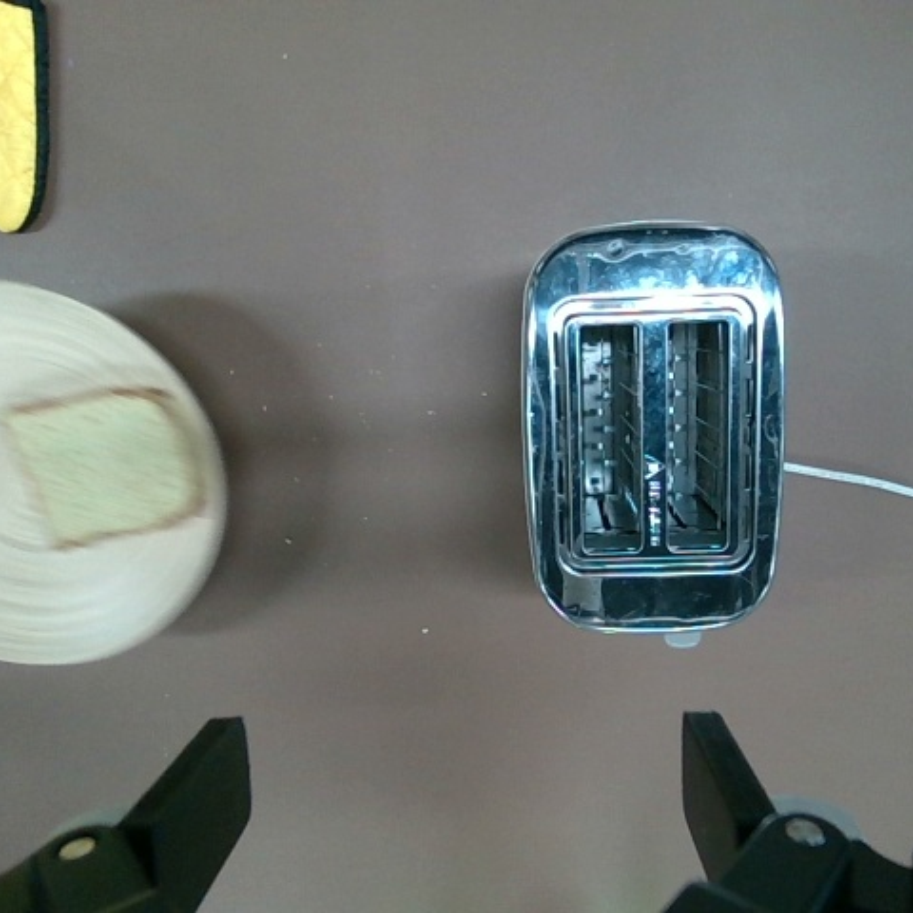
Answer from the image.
Prompt: Tell me the sideways offset of the toaster relative to the end effector. Report lengths in centimetres.
Response: 9.7 to the right

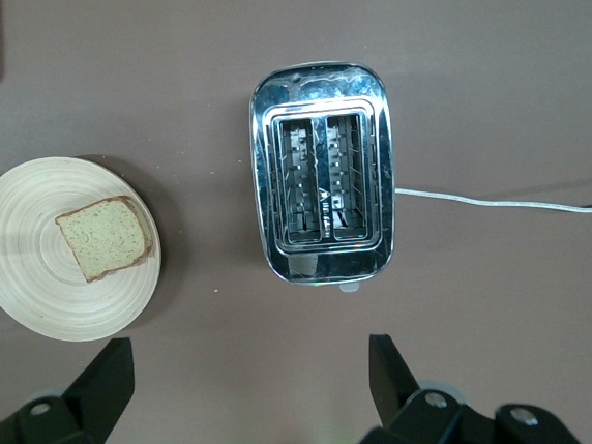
Prompt: Tell me the sideways offset of the toaster relative to the end effector. Report lengths in centimetres.
Response: 6.5 to the right

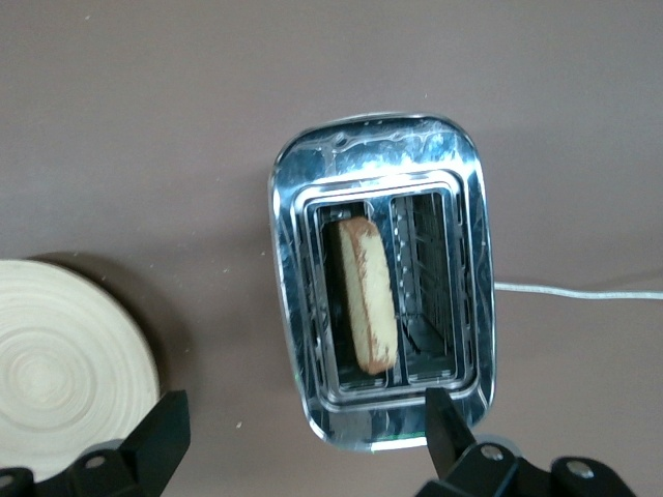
Prompt: Tell me the sideways offset of the toaster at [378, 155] relative to the end effector. Report lengths in centimetres.
Response: 4.2 to the right

